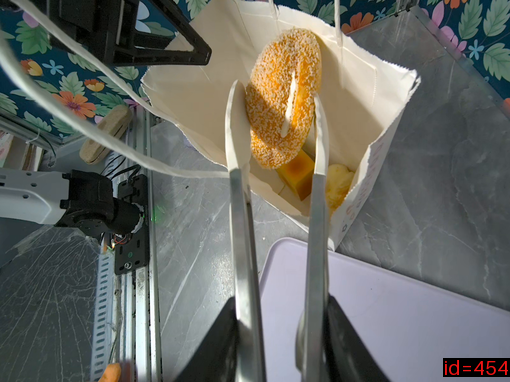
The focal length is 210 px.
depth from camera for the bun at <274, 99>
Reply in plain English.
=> That's 0.153 meters.
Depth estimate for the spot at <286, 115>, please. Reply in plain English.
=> About 0.152 meters from the camera.
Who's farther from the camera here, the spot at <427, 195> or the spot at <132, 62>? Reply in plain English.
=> I think the spot at <427, 195>.
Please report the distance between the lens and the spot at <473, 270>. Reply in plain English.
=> Maybe 0.282 meters.
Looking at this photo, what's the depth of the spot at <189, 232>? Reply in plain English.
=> It's 0.455 meters away.
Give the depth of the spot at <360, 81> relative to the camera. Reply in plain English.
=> It's about 0.174 meters away.
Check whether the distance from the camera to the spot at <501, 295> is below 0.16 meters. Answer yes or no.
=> No.
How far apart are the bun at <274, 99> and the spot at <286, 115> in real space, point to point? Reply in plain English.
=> About 0.015 meters.
